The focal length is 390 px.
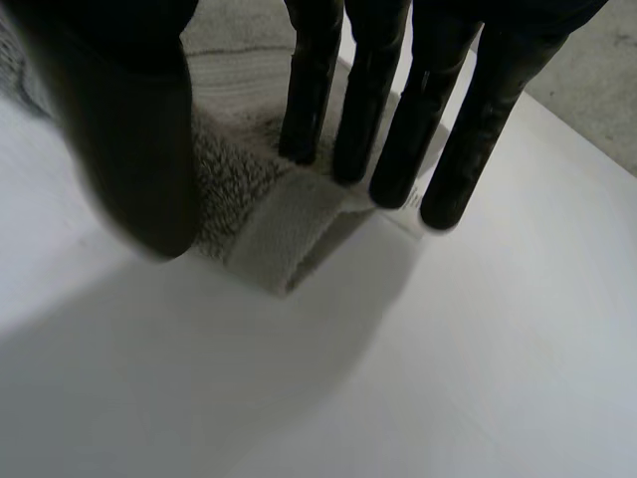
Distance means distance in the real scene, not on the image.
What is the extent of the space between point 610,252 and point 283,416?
34.7cm

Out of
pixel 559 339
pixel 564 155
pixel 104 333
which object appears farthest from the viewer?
pixel 564 155

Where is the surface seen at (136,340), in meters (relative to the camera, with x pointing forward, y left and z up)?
(0.141, 0.065, -0.038)

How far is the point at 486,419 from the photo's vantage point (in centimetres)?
19.1

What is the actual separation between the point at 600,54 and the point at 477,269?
0.437 metres

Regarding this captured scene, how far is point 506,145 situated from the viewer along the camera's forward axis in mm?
398

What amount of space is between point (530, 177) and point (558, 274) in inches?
5.08

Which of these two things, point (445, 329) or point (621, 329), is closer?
point (445, 329)

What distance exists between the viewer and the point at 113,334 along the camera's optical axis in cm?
13.9

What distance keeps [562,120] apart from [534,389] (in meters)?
0.453

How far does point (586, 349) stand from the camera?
248 mm

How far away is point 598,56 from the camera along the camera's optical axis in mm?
492

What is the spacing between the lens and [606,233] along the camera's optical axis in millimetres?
371

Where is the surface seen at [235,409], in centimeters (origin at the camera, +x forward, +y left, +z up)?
(14.5, 2.9, -6.5)

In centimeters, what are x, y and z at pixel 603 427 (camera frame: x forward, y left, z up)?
(22.1, -16.5, -10.9)

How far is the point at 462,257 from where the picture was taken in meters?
0.242

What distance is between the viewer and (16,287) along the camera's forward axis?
0.134 m

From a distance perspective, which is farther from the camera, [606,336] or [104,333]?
[606,336]

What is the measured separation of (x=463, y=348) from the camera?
0.671 feet

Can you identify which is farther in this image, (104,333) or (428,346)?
(428,346)

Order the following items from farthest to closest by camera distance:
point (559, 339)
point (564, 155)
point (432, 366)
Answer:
point (564, 155) → point (559, 339) → point (432, 366)

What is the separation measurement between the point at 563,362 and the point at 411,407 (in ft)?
0.392

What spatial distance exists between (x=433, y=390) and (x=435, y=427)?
0.016m
